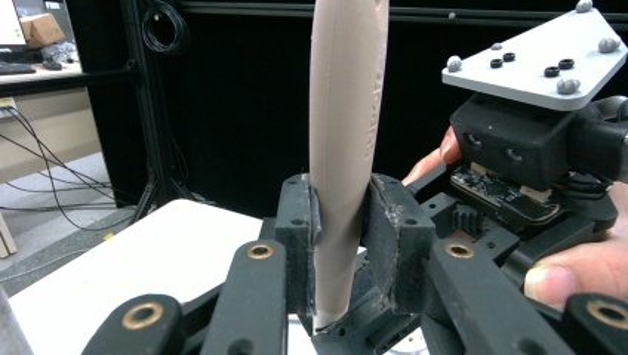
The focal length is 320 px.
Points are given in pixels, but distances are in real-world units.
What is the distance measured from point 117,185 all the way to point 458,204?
1623 millimetres

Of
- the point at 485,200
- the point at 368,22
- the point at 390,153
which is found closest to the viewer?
the point at 368,22

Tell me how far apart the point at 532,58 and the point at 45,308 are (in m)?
0.557

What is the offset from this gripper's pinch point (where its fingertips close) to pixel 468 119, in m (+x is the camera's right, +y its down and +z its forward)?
(0.056, -0.032, 0.022)

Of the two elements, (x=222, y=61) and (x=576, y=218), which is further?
(x=222, y=61)

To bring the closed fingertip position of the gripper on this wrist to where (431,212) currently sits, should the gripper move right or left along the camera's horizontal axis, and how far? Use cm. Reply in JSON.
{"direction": "right", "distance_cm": 4.8}

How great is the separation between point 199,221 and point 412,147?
2.566 ft

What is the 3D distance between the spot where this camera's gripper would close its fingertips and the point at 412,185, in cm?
7.3

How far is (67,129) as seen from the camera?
1.462m

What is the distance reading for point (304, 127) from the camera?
121.9 cm

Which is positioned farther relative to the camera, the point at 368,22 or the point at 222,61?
the point at 222,61

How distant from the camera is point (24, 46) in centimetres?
152.4

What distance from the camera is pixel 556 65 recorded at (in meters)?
0.113

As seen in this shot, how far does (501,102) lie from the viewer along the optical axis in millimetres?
130

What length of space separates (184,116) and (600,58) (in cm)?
147.1

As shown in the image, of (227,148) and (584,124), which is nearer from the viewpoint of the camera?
(584,124)

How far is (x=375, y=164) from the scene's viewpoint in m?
1.179

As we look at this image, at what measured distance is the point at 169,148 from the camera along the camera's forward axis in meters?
1.445

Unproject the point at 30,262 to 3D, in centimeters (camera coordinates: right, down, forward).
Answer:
(-121.7, 36.5, 137.1)

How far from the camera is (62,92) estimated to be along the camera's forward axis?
1403 millimetres

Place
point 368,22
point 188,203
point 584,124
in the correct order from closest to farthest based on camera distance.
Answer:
point 368,22 < point 584,124 < point 188,203

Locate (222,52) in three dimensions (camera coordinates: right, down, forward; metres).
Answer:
(-0.344, -0.477, 1.218)

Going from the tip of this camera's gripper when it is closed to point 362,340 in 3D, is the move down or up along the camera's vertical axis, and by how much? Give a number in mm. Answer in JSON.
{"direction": "down", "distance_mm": 54}

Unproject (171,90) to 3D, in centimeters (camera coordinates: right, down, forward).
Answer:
(-61.1, -37.4, 137.5)

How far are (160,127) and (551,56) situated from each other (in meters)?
1.472

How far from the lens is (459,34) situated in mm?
933

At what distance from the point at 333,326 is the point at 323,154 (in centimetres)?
7.3
